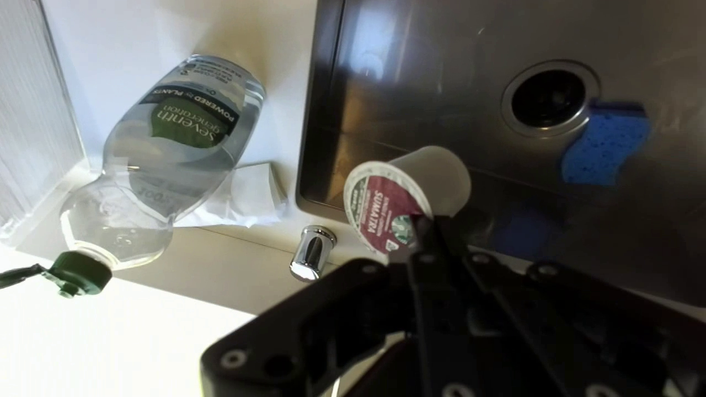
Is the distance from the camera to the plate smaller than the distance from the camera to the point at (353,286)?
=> I can't find the plate in this picture.
Range to the point at (160,28)? Roughly is fine.
=> 35 centimeters
Please report the distance between the lens and the coffee pod. Roughly is fine.
=> 17 centimeters
Hey, which is nearer the camera, the point at (570,348) or the point at (67,129)?
=> the point at (570,348)
